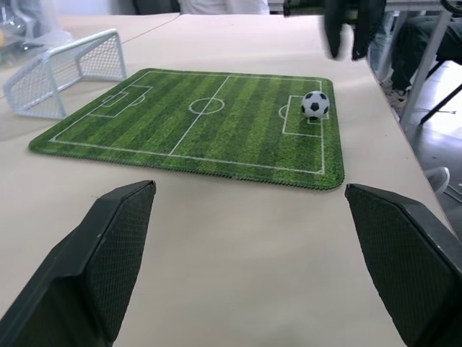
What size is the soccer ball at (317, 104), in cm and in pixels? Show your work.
Physical span ≈ 2.1 cm
Edge pixels: (302, 104), (329, 104)
Span in pixels = 329 − 302 = 27 px
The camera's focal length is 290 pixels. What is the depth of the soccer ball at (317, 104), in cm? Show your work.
Depth = focal length × physical span / span in pixels = 290 × 2.1 / 27 = 22.6 cm
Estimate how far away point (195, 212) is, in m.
0.156
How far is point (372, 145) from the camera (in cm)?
20.3
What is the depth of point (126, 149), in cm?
21.0
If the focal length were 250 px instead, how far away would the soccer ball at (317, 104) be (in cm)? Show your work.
Depth = focal length × physical span / span in pixels = 250 × 2.1 / 27 = 19.4 cm
